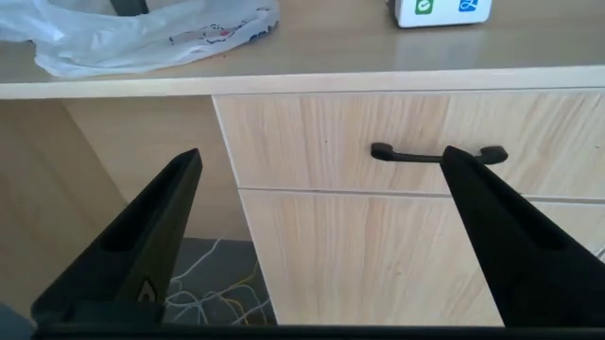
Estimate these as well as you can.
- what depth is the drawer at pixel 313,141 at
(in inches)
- Its depth is about 13.1 in.
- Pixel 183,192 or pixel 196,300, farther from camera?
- Farther: pixel 196,300
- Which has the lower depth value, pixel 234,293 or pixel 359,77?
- Pixel 359,77 is nearer the lens.
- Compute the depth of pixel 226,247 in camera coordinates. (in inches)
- Roughly 50.1 in from the viewpoint.
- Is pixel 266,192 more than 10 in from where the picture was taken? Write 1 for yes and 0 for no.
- 1
